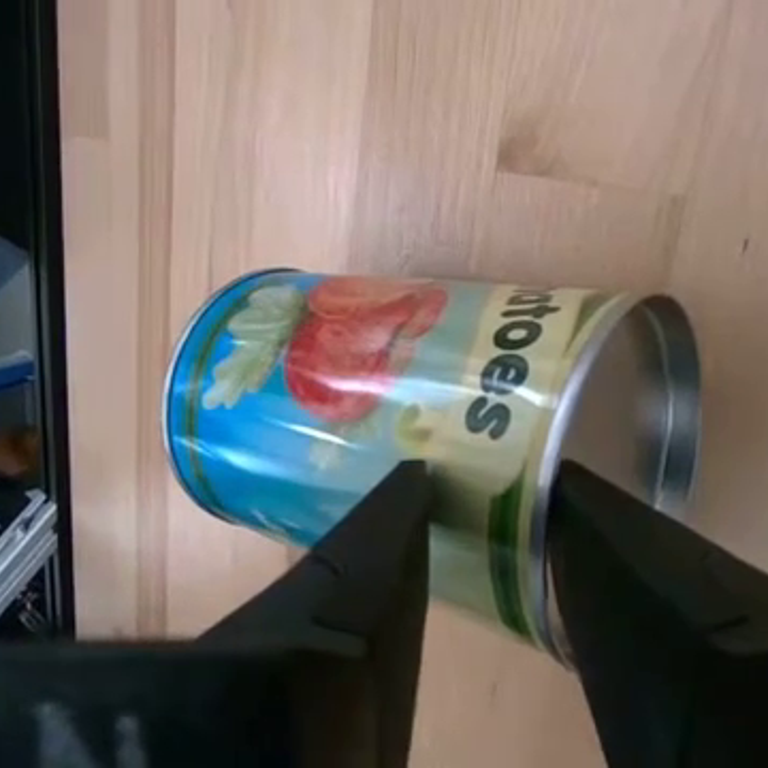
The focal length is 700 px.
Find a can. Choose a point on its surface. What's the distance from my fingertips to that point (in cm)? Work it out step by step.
Where the fingertips would meet: pixel (494, 502), depth ~ 10.9 cm
Can: pixel (346, 374), depth ~ 12.4 cm
Ahead = object depth - fingertip depth = 12.4 - 10.9 = 1.5 cm
Right of the fingertips ~ -2.5 cm
Down from the fingertips ~ -2.0 cm
Distance = sqrt(ahead**2 + right**2 + down**2) = sqrt(1.5**2 + (-2.5)**2 + (-2.0)**2) = 3.5 cm
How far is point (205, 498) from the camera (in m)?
0.149
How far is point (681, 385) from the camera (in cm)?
13.9
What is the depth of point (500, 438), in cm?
10.5
